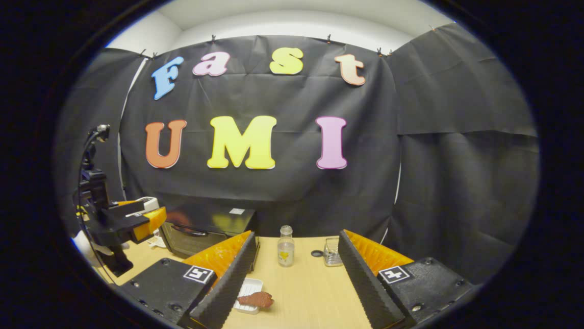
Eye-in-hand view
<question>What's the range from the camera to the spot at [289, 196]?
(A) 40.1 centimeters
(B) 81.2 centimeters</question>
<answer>(B)</answer>
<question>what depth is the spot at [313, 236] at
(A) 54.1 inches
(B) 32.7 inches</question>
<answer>(B)</answer>
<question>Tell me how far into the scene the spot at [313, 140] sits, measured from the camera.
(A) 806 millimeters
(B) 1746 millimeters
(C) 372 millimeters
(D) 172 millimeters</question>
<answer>(A)</answer>
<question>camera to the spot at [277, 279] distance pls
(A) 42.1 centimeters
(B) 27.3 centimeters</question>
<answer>(A)</answer>
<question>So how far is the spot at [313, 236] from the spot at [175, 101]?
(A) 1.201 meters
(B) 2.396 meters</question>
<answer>(A)</answer>
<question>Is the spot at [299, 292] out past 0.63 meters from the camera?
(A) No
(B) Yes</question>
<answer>(A)</answer>
